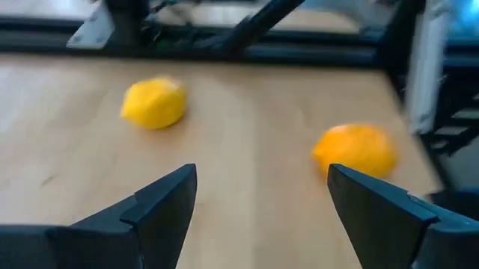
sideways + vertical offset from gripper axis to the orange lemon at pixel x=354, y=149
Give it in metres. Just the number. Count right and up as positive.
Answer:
0.088, -0.028
